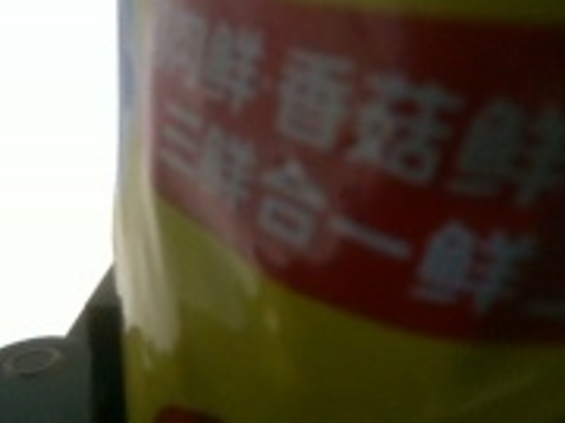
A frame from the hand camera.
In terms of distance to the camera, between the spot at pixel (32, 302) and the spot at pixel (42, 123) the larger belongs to the spot at pixel (32, 302).
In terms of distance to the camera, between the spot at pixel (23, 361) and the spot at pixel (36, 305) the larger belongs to the spot at pixel (36, 305).
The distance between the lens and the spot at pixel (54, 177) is 0.371 m.
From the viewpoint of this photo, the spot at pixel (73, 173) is 0.380 m away.
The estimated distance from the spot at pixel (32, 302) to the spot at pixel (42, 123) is 0.118 m.
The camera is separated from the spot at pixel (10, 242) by 0.372 m.
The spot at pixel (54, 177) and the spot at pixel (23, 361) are 0.309 m apart.
